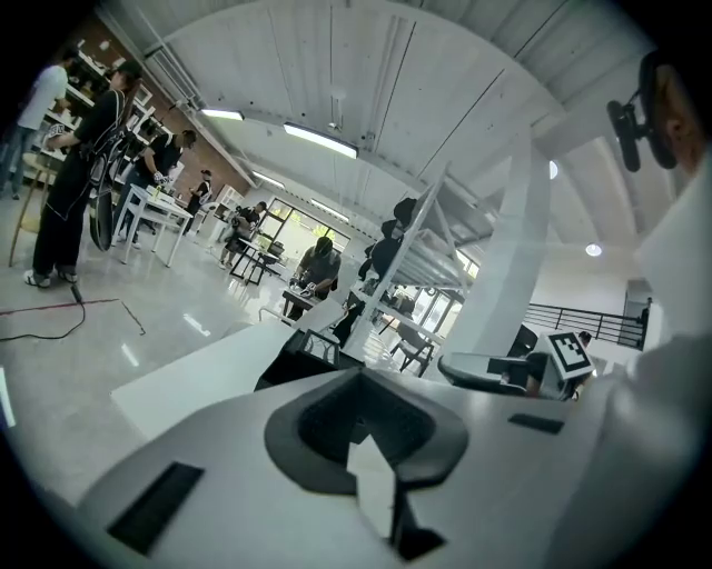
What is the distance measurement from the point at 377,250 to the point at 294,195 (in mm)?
4472

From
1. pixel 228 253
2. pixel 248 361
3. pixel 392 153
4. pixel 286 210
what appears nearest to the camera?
pixel 248 361

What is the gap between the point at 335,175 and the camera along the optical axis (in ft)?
10.346

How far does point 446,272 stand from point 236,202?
588.8cm

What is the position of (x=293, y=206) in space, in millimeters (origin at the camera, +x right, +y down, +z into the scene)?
(-1724, -2202, 4220)

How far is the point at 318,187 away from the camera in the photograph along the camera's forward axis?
386.6 centimetres

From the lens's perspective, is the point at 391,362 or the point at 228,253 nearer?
the point at 391,362

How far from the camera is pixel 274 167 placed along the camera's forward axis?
3677mm

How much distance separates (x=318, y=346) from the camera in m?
0.450

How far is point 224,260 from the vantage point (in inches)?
122.07

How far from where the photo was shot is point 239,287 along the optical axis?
8.814 ft

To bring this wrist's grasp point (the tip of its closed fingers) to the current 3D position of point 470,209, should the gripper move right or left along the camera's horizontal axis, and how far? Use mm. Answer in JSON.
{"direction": "right", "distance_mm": 739}

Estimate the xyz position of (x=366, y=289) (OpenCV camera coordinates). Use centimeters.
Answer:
(13.6, 4.8, 208.8)

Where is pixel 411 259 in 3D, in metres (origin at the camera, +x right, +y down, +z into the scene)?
(0.426, -0.202, 1.245)

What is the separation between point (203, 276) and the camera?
7.004 ft

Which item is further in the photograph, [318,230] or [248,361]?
[318,230]

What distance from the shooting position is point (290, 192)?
4172 mm

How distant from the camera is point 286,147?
2.778 metres

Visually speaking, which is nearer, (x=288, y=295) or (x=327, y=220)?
(x=288, y=295)

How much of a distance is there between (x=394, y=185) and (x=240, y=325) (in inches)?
115.74

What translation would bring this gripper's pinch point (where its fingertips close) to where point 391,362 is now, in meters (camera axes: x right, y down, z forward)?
(0.287, 0.592, 1.200)

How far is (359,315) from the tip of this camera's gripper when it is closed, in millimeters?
749

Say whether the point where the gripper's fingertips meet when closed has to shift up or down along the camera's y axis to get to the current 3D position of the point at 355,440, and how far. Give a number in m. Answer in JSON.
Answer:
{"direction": "down", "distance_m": 0.255}

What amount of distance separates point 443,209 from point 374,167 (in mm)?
1622

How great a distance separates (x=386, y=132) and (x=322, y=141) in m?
0.860

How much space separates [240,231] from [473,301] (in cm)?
391.2

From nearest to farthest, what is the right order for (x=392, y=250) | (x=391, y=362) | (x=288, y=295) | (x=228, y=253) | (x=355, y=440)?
(x=355, y=440)
(x=392, y=250)
(x=391, y=362)
(x=288, y=295)
(x=228, y=253)
